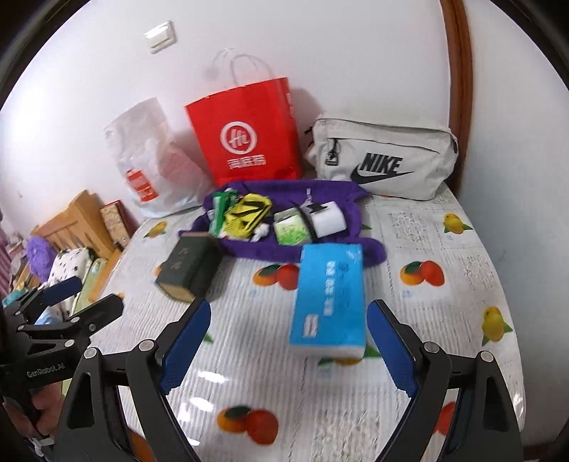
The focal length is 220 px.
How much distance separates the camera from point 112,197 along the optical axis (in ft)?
2.414

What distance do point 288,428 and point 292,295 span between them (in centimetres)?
20.3

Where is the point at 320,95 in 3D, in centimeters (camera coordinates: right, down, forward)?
(8.4, -38.5, 47.8)

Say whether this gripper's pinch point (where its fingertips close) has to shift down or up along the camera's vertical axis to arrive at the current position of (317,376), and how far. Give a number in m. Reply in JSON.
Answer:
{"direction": "down", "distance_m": 0.136}

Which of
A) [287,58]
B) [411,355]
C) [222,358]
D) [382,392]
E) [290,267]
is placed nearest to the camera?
[411,355]

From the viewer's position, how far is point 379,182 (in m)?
0.443

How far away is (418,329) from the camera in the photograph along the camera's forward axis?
252mm

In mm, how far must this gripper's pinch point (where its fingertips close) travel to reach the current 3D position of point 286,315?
201

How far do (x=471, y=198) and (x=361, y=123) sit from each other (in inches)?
16.67

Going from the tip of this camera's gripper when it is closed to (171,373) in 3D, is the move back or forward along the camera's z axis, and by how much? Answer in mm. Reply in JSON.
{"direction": "back", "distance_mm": 64}

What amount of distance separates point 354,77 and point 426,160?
0.284 meters

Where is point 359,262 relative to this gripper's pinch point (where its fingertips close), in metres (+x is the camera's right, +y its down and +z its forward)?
(0.095, -0.009, 0.160)

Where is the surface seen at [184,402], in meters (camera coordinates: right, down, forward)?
(-0.153, 0.235, 0.227)

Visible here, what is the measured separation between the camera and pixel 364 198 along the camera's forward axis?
18.52 inches

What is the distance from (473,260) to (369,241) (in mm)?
223

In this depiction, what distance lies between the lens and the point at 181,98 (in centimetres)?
47.9

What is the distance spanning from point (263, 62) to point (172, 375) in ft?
2.043

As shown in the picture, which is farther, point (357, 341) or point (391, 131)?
point (391, 131)

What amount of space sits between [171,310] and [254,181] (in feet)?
1.178

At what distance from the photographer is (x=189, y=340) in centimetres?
8.6

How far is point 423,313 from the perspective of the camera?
0.269m

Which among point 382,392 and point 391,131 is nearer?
point 382,392

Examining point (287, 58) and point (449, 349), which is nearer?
point (449, 349)

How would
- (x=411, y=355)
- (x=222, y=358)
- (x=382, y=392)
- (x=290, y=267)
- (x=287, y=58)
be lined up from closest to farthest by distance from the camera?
(x=411, y=355)
(x=382, y=392)
(x=222, y=358)
(x=290, y=267)
(x=287, y=58)

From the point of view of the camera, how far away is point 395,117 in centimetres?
39.7

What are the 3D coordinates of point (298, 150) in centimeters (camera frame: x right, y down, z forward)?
(2.6, -24.2, 54.5)

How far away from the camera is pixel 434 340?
0.768 ft
